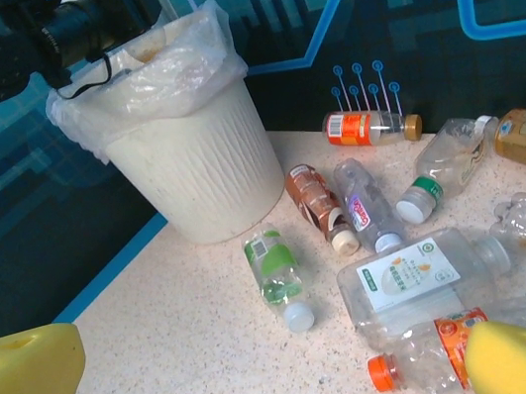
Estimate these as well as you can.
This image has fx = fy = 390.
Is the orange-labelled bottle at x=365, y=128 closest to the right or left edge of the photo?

Right.

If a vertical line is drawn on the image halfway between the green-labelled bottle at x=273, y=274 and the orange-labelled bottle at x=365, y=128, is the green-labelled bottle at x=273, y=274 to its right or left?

Left.

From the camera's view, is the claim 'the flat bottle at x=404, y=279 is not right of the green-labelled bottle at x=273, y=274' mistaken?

Yes.

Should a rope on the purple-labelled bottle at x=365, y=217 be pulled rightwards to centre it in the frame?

No.

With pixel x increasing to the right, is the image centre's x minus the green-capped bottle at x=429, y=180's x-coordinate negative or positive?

Negative.

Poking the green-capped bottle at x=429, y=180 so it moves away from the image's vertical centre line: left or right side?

Left.

